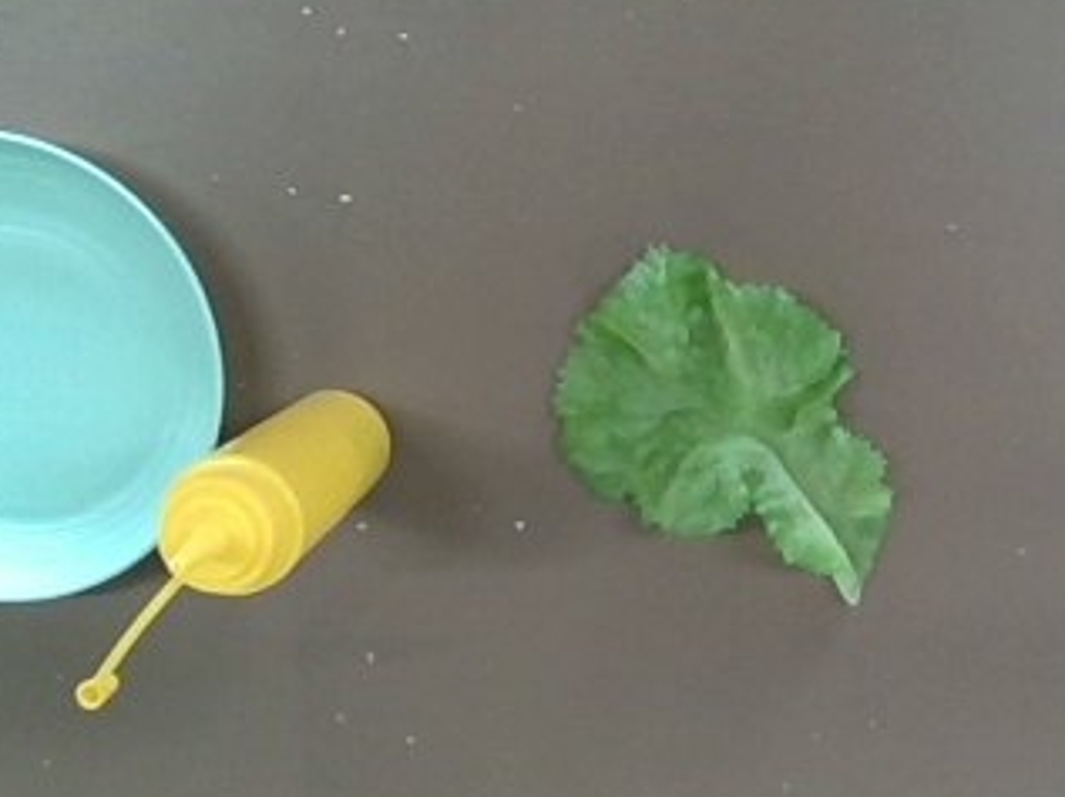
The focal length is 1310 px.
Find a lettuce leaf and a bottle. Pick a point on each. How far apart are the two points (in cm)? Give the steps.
Lettuce leaf: pixel (700, 381), depth ≈ 54.8 cm
Bottle: pixel (253, 502), depth ≈ 41.6 cm
Gap across the image ≈ 15.0 cm
Depth gap = 54.8 - 41.6 = 13.2 cm
Total distance = sqrt(gap across the image^2 + depth gap^2) = sqrt(15.0^2 + 13.2^2) = 20.0 cm
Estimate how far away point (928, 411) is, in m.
0.56
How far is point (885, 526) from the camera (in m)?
0.56
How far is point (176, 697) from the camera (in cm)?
58.6
